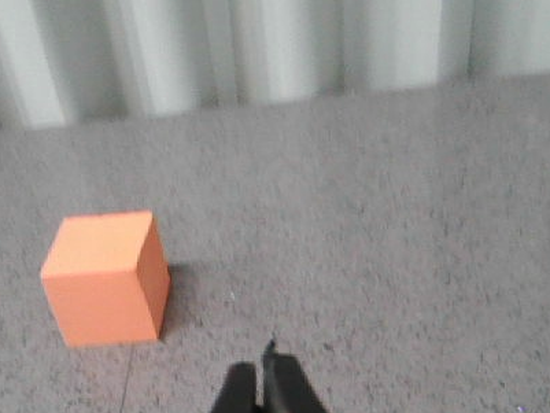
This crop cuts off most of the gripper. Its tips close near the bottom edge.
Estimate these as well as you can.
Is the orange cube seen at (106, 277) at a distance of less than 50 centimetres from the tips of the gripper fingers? yes
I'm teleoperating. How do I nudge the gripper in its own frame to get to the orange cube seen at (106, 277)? left: 9.2 centimetres, then down: 10.1 centimetres, then forward: 26.8 centimetres
